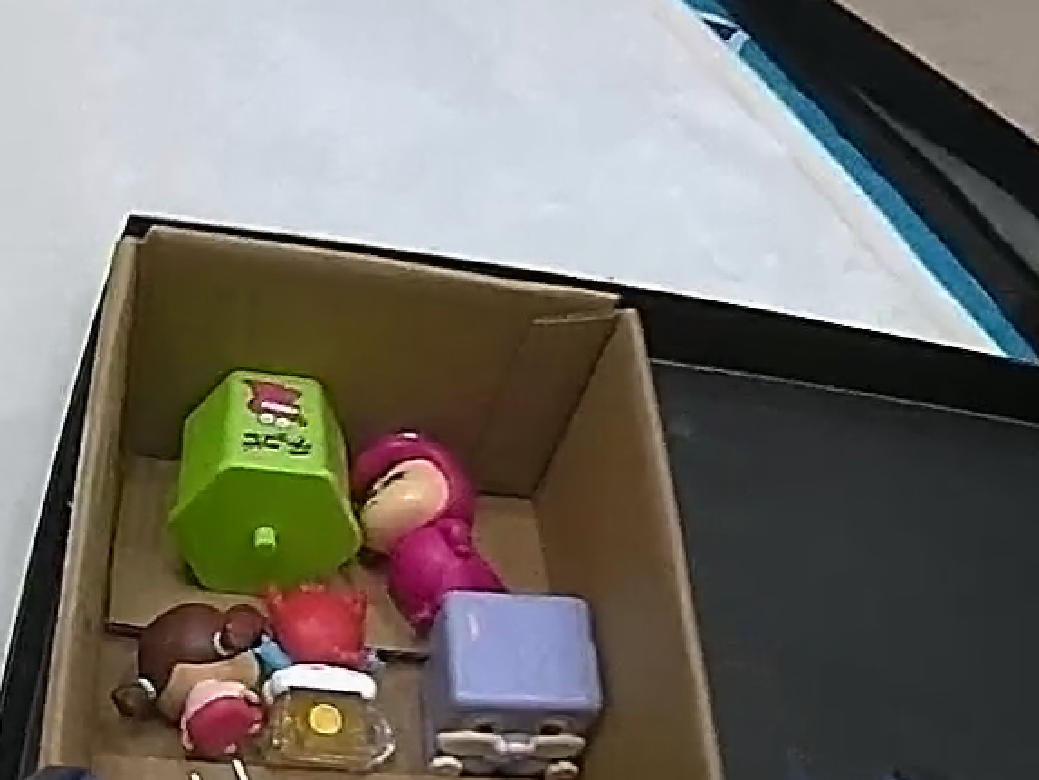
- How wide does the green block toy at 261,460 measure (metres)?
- 0.049 metres.
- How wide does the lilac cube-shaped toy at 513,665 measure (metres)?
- 0.047 metres.
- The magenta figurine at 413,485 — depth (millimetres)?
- 410 millimetres.
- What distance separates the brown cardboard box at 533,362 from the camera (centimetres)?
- 41.9 centimetres.
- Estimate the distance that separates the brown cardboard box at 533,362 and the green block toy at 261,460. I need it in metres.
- 0.092 metres.
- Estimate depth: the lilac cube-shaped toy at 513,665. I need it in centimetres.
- 36.8 centimetres.
